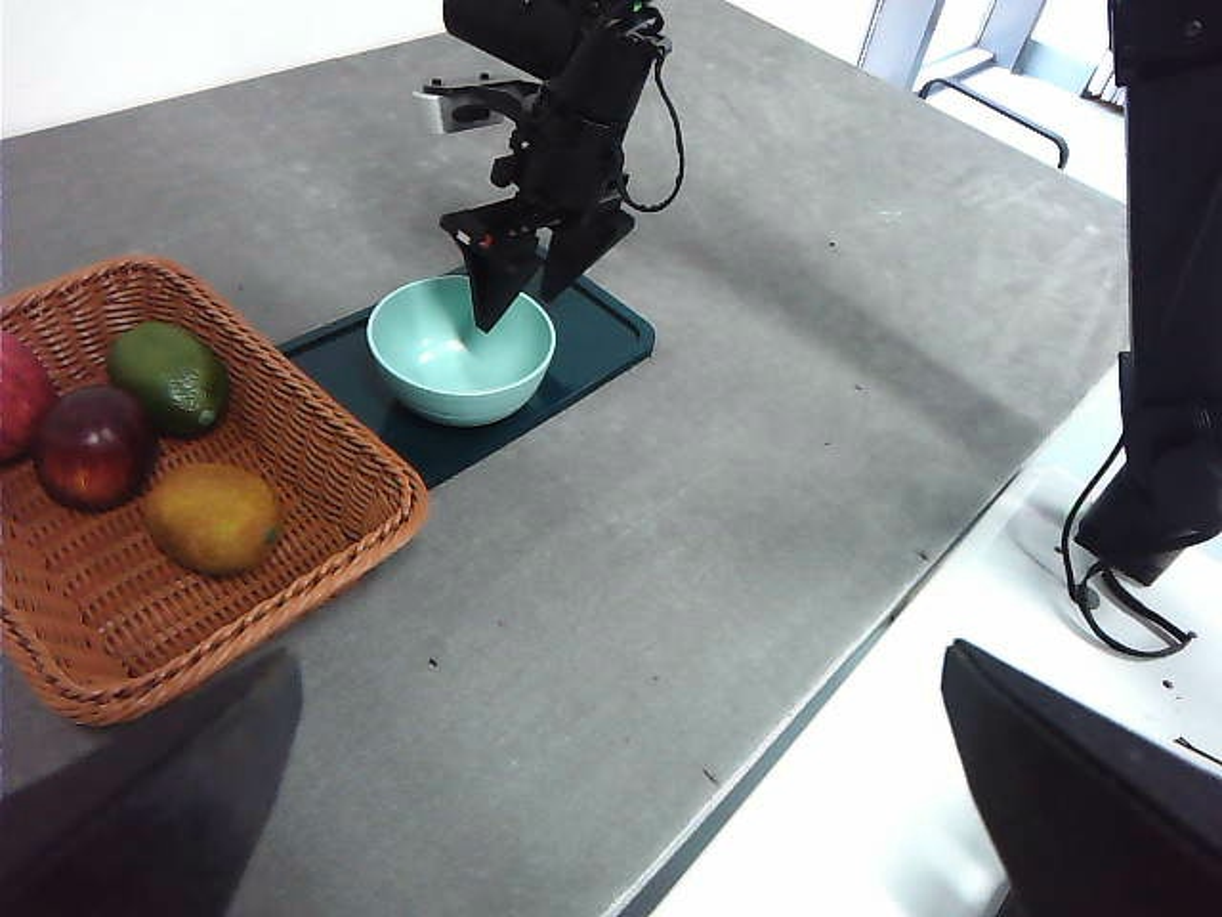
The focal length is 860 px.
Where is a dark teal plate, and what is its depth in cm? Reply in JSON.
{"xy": [602, 341], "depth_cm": 66.6}
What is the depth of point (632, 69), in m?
0.492
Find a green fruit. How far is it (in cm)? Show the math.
Position in the image: (168, 375)
Opposite edges: (130, 330), (215, 423)
Span in the image = √((215 - 130)² + (423 - 330)²) = 126 px
Actual span ≈ 7.3 cm
Depth = focal length × actual span / span in the image = 860 × 7.3 / 126 = 49.8 cm
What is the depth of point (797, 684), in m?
0.492
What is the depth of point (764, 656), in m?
0.502
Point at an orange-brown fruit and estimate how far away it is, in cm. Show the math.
Position in the image: (210, 518)
Opposite edges: (154, 485), (270, 547)
Span in the image = √((270 - 154)² + (547 - 485)²) = 132 px
Actual span ≈ 6.7 cm
Depth = focal length × actual span / span in the image = 860 × 6.7 / 132 = 43.7 cm
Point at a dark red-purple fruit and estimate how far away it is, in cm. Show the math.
Position in the image: (92, 444)
Opposite edges: (75, 392), (113, 506)
Span in the image = √((113 - 75)² + (506 - 392)²) = 120 px
Actual span ≈ 6.4 cm
Depth = focal length × actual span / span in the image = 860 × 6.4 / 120 = 45.9 cm
